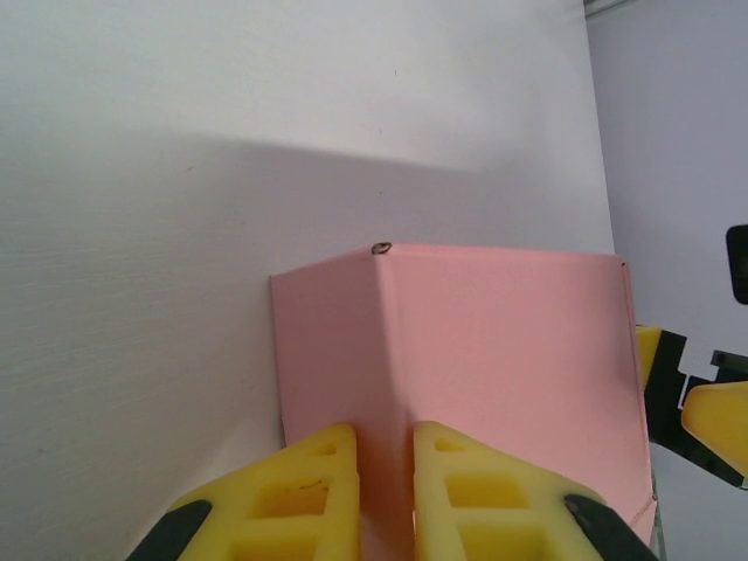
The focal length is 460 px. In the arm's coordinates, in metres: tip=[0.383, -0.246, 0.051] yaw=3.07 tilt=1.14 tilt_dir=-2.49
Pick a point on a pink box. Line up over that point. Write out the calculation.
Pink box: at (505, 345)
Where the gripper would land: (261, 436)
Error right in the picture ≈ 0.035 m
Error up in the picture ≈ 0.023 m
Picture right, in the arm's axes = (cos(yaw), sin(yaw)) = (cos(3.07), sin(3.07)) = (-0.997, 0.072)
Picture up, in the arm's axes = (-sin(yaw), cos(yaw)) = (-0.072, -0.997)
Move = error right × picture right + error up × picture up = 0.035 × (-0.997, 0.072) + 0.023 × (-0.072, -0.997) = (-0.037, -0.020) m
New position = tip + move = (0.383, -0.246) + (-0.037, -0.020) = (0.346, -0.266) m
Length of the move = √((-0.037)² + (-0.020)²) = 0.042 m
Lined up already (within 0.02 m)? 0.042 ≥ 0.02, so no
